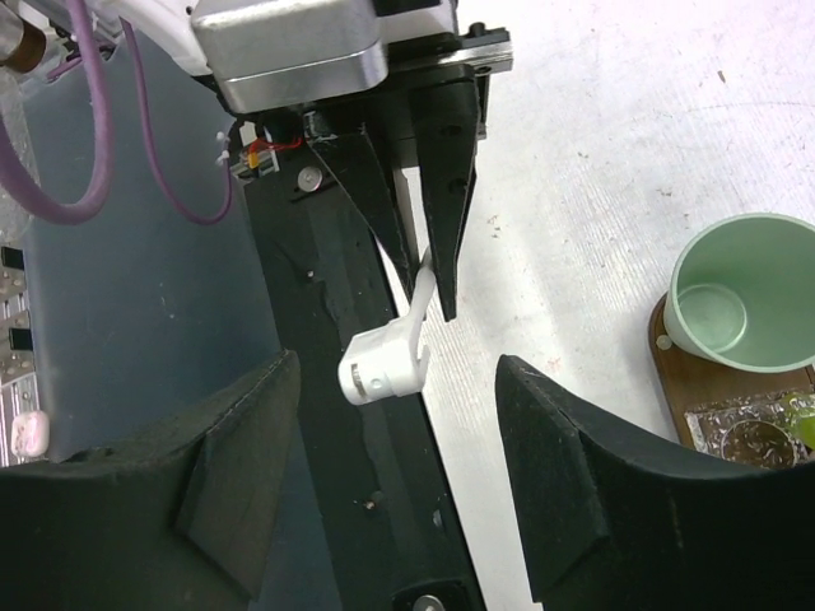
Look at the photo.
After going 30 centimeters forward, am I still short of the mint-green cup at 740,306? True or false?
False.
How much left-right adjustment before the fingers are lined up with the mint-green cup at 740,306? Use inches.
10.2 inches right.
